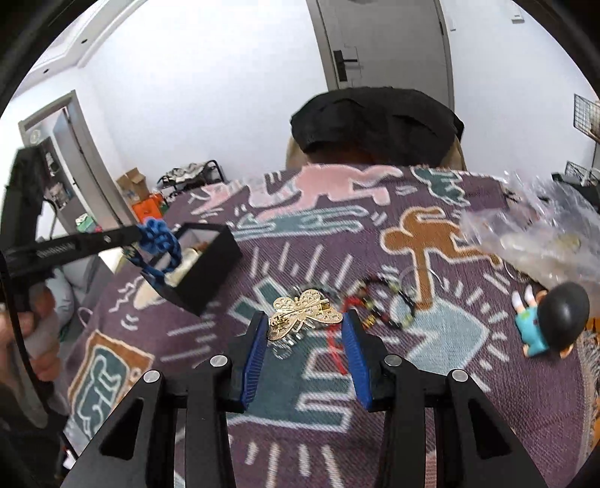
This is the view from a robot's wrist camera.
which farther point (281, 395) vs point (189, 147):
Point (189, 147).
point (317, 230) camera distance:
342 mm.
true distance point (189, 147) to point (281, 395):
2111 mm.
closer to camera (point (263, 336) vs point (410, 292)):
Point (263, 336).
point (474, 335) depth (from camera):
176 mm.
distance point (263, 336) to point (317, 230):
252 mm.
